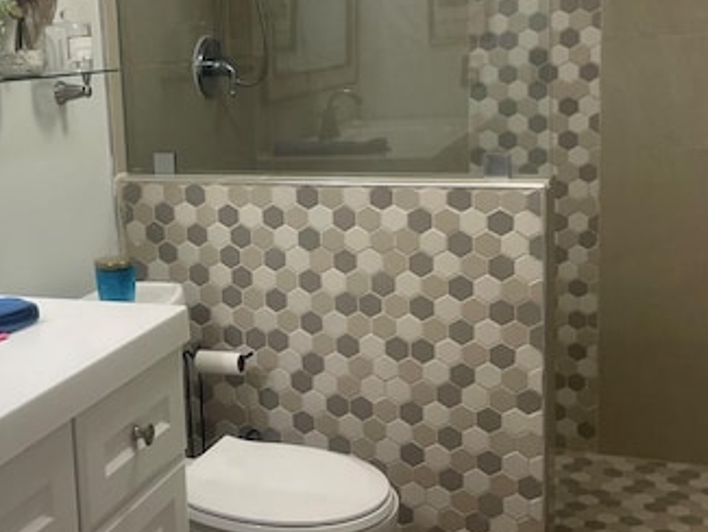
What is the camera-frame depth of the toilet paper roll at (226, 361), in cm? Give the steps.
Edge pixels: (192, 362), (249, 363)
True size across the line of sight: about 13.3 cm
Size in pixels = sqrt((249 - 192)^2 + (363 - 362)^2) = 57 px
Focal length: about 1020 px
Distance = focal length * true size / size in pixels = 1020 * 13.3 / 57 = 238.0 cm
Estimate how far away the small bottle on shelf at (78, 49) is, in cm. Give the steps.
Edge pixels: (79, 22), (81, 71)
True size across the line of sight: about 10.3 cm
Size in pixels = sqrt((81 - 79)^2 + (71 - 22)^2) = 49 px
Distance = focal length * true size / size in pixels = 1020 * 10.3 / 49 = 214.4 cm
